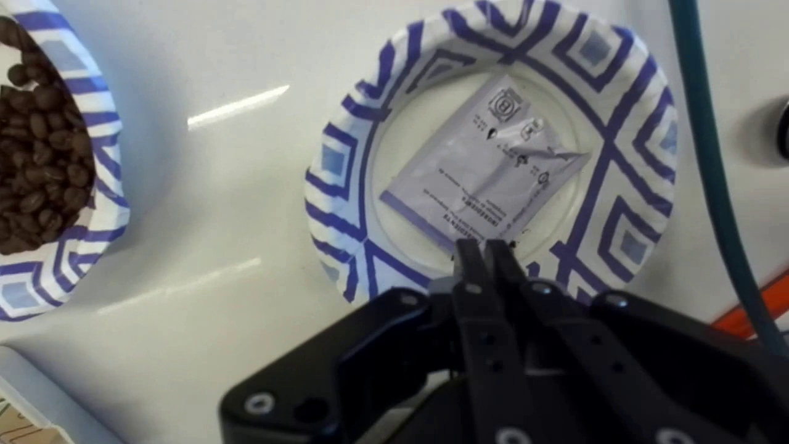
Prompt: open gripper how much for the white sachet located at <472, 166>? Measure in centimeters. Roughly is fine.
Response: I'd estimate 7 centimeters.

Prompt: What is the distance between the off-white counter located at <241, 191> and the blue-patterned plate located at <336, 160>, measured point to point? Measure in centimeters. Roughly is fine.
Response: Close to 6 centimeters.

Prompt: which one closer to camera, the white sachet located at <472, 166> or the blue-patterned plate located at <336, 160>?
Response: Pretty sure it's the blue-patterned plate.

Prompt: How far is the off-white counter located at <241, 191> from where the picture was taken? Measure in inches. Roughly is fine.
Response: It's about 8 inches away.

